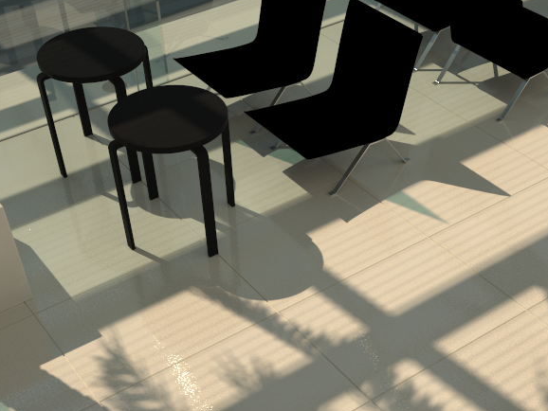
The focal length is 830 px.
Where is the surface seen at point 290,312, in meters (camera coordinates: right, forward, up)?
(0.09, 4.66, -0.60)

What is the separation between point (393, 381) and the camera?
4.21 metres

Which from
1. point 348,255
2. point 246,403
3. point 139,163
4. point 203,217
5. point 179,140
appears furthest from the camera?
point 139,163

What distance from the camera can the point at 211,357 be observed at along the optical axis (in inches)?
173

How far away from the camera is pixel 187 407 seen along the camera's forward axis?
13.5 ft

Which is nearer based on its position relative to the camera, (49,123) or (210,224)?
(210,224)

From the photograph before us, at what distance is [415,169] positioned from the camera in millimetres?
5768

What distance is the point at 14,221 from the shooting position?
543 centimetres

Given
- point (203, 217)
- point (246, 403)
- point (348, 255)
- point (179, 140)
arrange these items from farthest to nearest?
point (203, 217)
point (348, 255)
point (179, 140)
point (246, 403)

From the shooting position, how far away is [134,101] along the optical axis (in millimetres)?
5027

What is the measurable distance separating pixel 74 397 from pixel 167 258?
1.18 meters

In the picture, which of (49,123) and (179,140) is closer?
(179,140)

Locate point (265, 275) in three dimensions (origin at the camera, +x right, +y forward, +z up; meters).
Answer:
(-0.05, 4.93, -0.41)

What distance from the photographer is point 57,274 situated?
499cm

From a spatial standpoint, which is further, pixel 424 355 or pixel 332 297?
pixel 332 297

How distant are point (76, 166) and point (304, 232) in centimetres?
175

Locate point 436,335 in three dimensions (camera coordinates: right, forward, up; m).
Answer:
(0.89, 4.48, -0.70)

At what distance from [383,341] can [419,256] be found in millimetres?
773

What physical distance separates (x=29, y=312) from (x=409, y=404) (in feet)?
7.28

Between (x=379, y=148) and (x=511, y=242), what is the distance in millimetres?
1294

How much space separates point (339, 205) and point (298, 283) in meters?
0.80

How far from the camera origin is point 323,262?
501 centimetres

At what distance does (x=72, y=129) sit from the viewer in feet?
20.7
